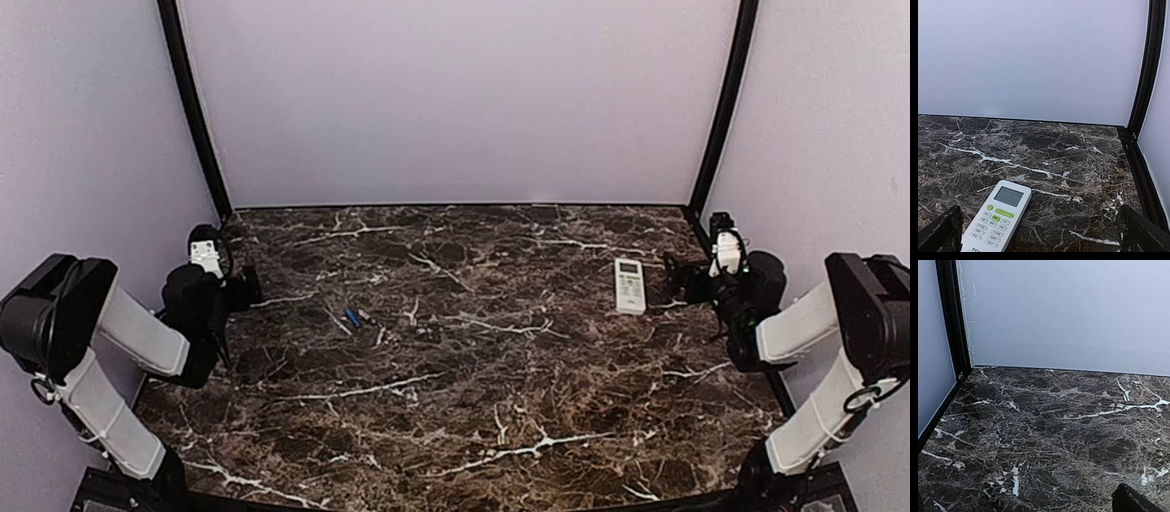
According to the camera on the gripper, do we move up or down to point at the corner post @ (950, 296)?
Up

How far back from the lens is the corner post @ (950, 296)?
40.5 cm

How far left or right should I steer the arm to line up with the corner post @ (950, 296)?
12.7 cm left

